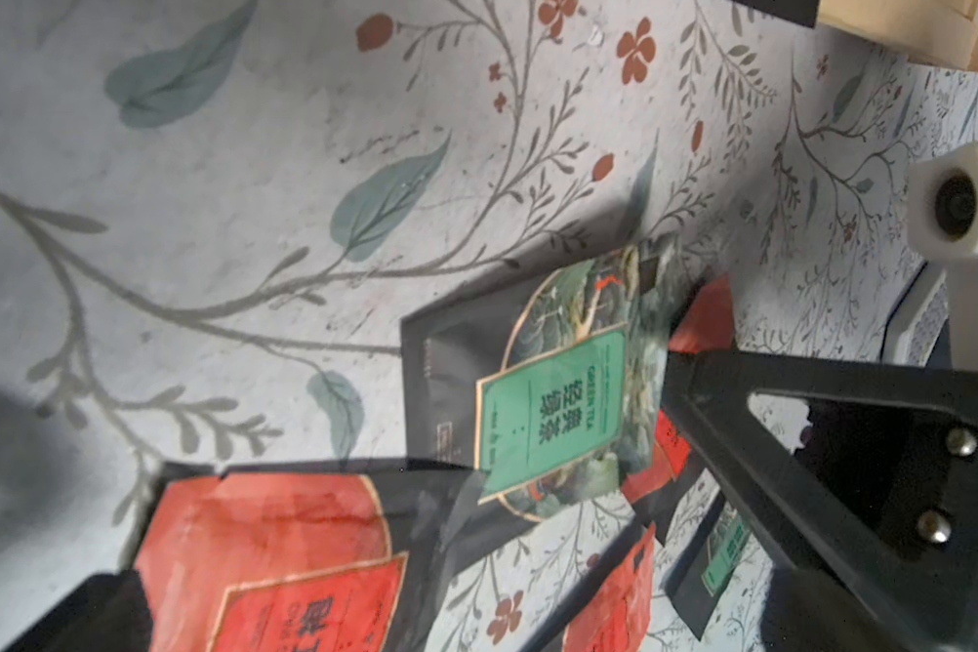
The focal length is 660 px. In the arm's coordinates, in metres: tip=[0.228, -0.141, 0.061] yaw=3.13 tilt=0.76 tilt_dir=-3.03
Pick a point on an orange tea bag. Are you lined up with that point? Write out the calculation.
Orange tea bag: pixel (281, 641)
Where the gripper would land if lowered vertically: (279, 438)
Offset right in the picture: about -0.005 m
Offset up in the picture: about -0.048 m
Picture right, in the arm's axes = (cos(yaw), sin(yaw)) = (cos(3.13), sin(3.13)) = (-1.000, 0.012)
Picture up, in the arm's axes = (-sin(yaw), cos(yaw)) = (-0.012, -1.000)
Move = offset right * picture right + offset up * picture up = -0.005 * (-1.000, 0.012) + (-0.048) * (-0.012, -1.000) = (0.006, 0.048) m
Goal = tip + move = (0.228, -0.141) + (0.006, 0.048) = (0.234, -0.093) m
Length of the move = sqrt(0.006^2 + 0.048^2) = 0.048 m
Lined up (within 0.02 m)? 0.048 >= 0.02, so no
